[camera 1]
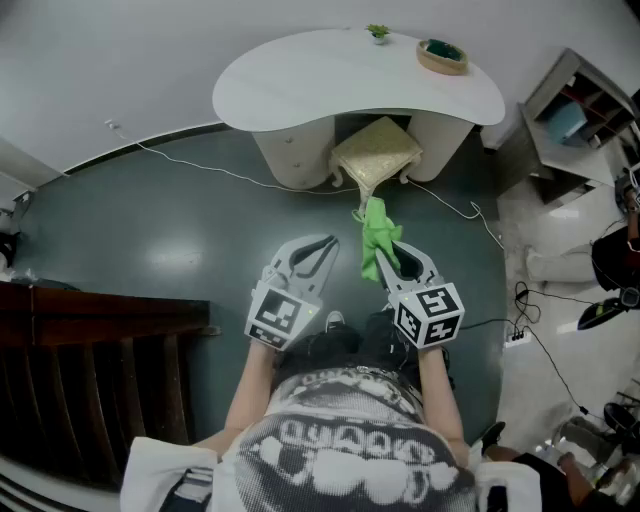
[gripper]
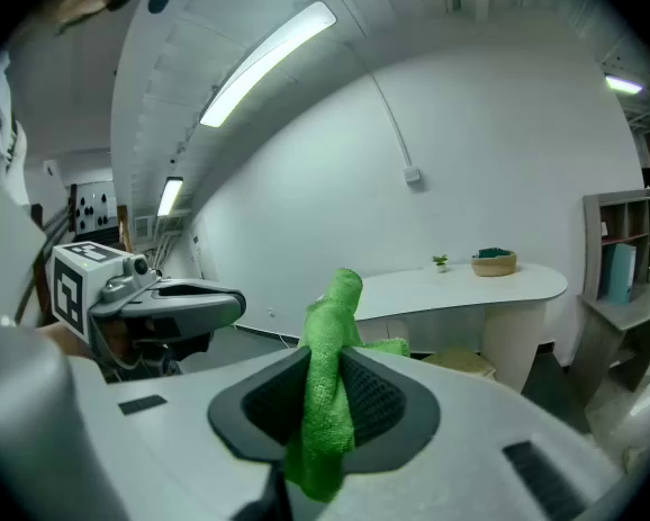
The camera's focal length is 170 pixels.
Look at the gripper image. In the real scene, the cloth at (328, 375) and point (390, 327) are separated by 75.3 centimetres, point to point.
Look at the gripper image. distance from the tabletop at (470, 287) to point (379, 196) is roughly 78.8 centimetres
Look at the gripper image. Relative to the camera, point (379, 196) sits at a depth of 109.1 centimetres.
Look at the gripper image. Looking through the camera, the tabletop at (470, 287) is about 59.1 centimetres away.
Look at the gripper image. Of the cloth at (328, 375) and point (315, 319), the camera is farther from point (315, 319).
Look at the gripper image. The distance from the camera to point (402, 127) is 89.3 centimetres.
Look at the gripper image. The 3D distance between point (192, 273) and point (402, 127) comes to 482.7 centimetres.
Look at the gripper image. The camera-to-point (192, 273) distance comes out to 358.7 centimetres.
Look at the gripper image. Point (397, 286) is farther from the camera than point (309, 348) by 76.8 centimetres.
